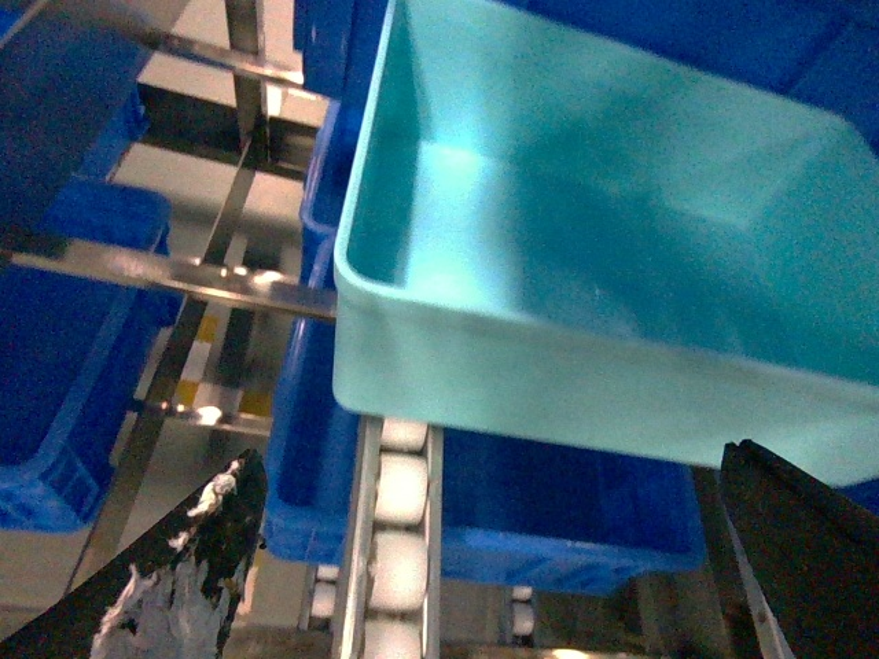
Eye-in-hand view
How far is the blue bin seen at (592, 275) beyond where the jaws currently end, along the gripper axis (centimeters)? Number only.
26

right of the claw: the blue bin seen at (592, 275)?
yes

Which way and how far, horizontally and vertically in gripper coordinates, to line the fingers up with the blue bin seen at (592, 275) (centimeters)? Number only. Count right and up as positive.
[9, -8]

